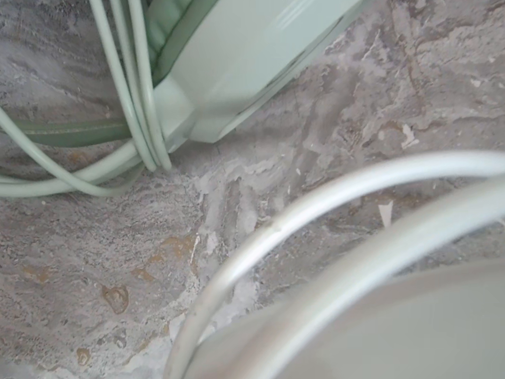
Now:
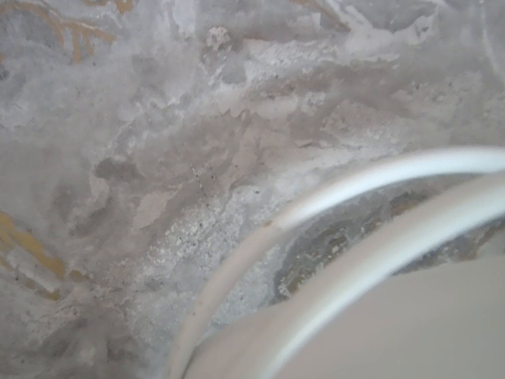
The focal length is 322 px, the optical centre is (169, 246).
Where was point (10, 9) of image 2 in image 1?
out of view
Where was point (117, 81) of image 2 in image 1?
out of view
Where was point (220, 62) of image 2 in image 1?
out of view
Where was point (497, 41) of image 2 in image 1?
out of view
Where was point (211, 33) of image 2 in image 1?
out of view
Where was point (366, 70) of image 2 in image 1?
out of view
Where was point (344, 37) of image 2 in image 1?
out of view
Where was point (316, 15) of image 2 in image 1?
out of view
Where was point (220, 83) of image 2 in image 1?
out of view
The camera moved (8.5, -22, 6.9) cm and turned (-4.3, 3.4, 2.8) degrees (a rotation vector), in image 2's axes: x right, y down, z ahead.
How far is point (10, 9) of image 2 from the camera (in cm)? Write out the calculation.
In image 1: out of view, so can't triangulate
Depth ≈ 10.6 cm
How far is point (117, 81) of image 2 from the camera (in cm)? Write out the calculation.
In image 1: out of view, so can't triangulate
Depth ≈ 11.3 cm
